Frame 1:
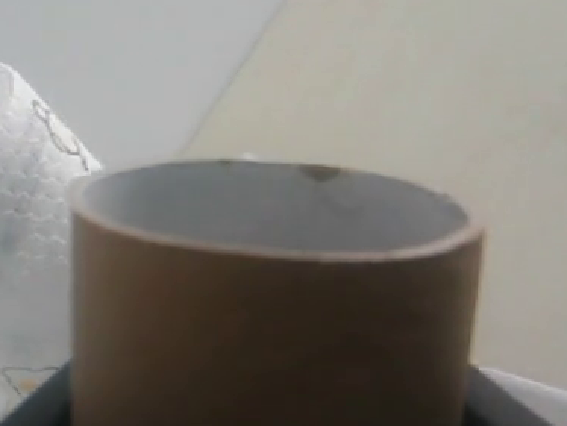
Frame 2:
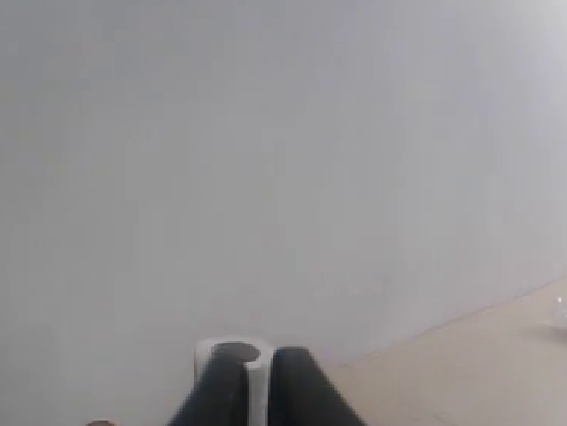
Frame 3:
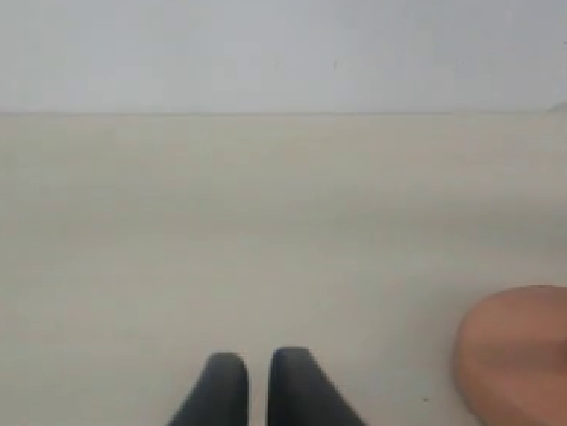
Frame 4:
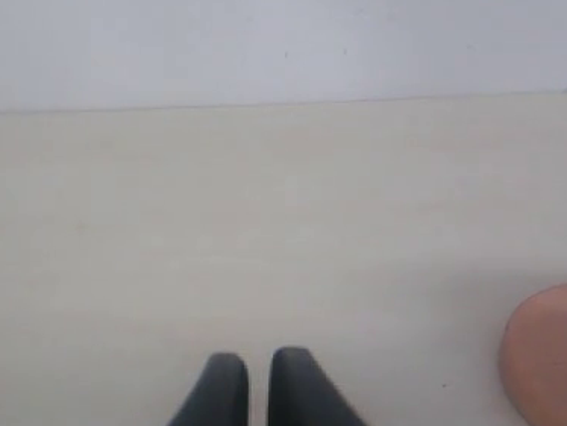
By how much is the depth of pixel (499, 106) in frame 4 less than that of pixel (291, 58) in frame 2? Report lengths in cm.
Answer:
29.0 centimeters
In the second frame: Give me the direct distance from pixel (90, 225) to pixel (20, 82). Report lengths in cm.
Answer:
17.3 centimeters
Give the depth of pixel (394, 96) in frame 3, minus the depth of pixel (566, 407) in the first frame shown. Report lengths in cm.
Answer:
36.2 centimeters
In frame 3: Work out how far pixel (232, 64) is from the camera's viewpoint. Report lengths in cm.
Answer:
64.7 centimeters
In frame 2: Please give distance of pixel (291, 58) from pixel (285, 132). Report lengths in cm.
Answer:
9.6 centimeters
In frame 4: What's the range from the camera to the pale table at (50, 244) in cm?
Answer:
46.6 centimeters
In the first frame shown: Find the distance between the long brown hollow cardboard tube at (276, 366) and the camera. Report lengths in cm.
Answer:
8.2 centimeters
